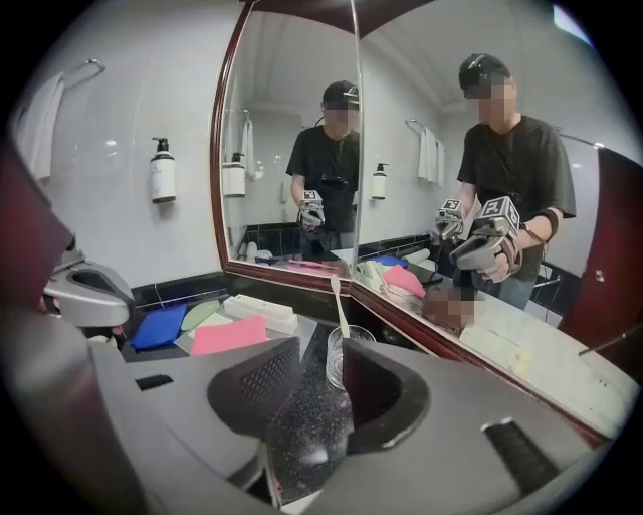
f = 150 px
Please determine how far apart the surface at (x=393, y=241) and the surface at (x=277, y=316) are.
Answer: 85.3cm.
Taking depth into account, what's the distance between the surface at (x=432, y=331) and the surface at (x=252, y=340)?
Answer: 29.3cm.
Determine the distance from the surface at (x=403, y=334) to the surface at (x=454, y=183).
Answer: 158.5cm.
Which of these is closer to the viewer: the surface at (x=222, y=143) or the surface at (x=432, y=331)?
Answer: The surface at (x=432, y=331).
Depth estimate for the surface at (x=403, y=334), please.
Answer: 22.1cm.
